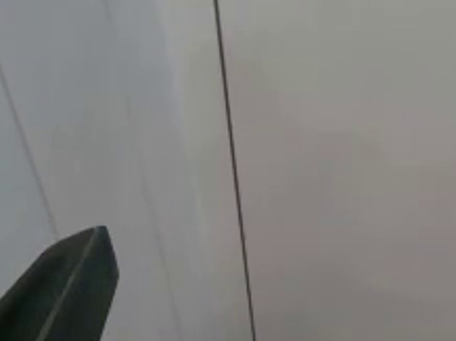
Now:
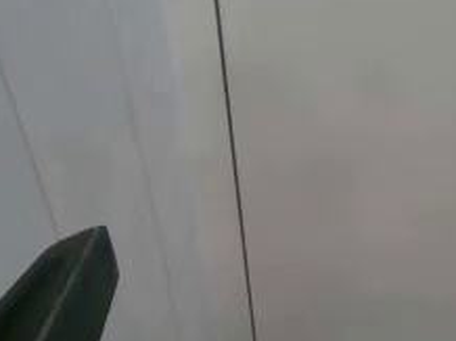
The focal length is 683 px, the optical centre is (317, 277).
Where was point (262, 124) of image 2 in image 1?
[269, 225]
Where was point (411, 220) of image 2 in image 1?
[402, 303]
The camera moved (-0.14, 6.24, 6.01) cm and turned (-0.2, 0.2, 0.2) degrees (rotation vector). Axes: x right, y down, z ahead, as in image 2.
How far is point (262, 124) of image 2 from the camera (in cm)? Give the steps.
Match in image 1: (269, 225)
Lens distortion: small
With the camera's turn undone = (269, 225) rotated by (0.2, -0.2, -0.2) degrees = (266, 223)
Parallax in y = 223 - 124 = 99 px
Pixels from centre = 223 - 277 = -54 px
Depth = (focal length · move down - pixels from centre · move ahead) / parallax = (683 · 6.24 - (-54) · 6.01) / 99 = (4261.92 - (-324.54)) / 99 = 4586.46 / 99 = 46.3 cm
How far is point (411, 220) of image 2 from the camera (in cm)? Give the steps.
Match in image 1: (402, 303)
Lens distortion: small
With the camera's turn undone = (402, 303) rotated by (0.2, -0.2, -0.2) degrees = (400, 300)
Parallax in y = 300 - 220 = 80 px
Pixels from centre = 300 - 277 = 23 px
Depth = (focal length · move down - pixels from centre · move ahead) / parallax = (683 · 6.24 - 23 · 6.01) / 80 = (4261.92 - 138.23) / 80 = 4123.69 / 80 = 51.5 cm
